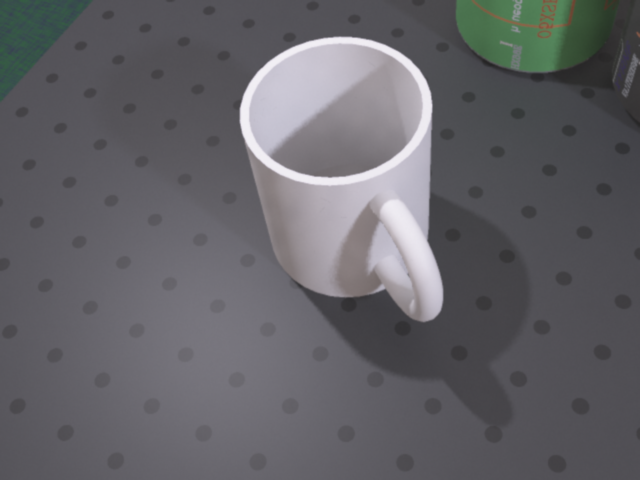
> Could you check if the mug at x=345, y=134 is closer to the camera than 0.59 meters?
Yes.
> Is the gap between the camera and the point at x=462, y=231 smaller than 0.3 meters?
No.
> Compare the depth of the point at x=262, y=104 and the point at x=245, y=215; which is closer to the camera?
The point at x=262, y=104.
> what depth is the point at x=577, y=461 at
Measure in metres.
Approximately 0.305 meters.
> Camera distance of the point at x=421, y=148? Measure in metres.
Approximately 0.293 meters.
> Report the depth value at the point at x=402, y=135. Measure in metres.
Approximately 0.342 meters.
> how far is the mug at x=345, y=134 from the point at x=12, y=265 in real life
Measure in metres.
Approximately 0.154 meters.
